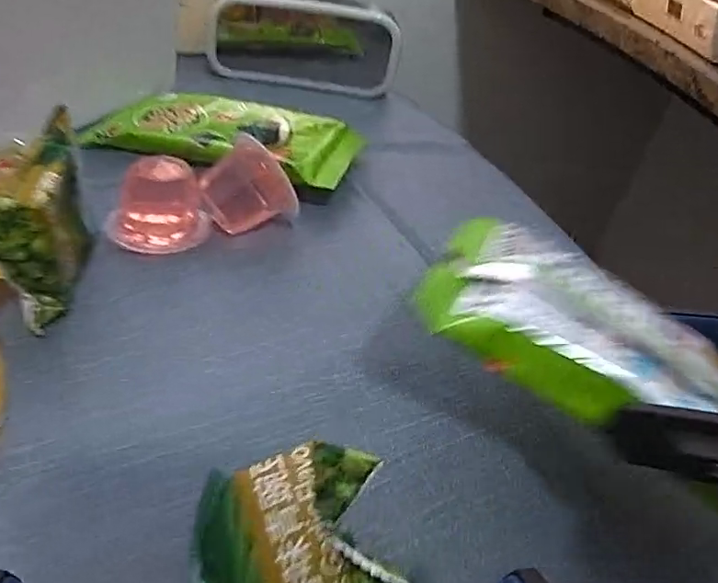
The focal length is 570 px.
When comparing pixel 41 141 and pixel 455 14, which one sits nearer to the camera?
pixel 41 141

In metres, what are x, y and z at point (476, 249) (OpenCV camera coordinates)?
(0.040, -0.015, 0.192)

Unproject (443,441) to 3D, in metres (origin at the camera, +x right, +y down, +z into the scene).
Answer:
(0.034, 0.057, 0.213)

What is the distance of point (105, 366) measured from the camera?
20.1cm

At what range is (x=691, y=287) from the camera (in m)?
1.131

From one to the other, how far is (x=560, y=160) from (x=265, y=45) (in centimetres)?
83.9

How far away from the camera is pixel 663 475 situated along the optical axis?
0.749ft

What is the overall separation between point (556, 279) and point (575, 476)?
9.0 centimetres

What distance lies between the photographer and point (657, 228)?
3.915 ft

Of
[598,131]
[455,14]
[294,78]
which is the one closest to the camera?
[294,78]

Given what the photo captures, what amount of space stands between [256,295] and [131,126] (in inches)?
5.84

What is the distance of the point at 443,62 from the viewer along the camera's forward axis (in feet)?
2.629

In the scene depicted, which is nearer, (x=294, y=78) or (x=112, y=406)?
(x=112, y=406)

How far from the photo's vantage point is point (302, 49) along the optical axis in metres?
0.396

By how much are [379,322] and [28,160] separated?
6.41 inches

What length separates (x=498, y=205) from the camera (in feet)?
1.174

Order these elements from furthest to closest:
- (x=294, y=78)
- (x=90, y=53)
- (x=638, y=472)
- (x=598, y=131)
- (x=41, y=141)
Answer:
(x=598, y=131) > (x=294, y=78) > (x=90, y=53) > (x=638, y=472) > (x=41, y=141)

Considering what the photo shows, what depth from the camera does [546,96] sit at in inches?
37.07

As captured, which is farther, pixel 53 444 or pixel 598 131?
pixel 598 131

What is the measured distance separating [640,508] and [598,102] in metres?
0.990

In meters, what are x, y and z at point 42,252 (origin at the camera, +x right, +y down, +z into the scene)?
(-0.115, -0.019, 0.186)

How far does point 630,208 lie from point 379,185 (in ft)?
3.711

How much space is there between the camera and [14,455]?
16.4cm
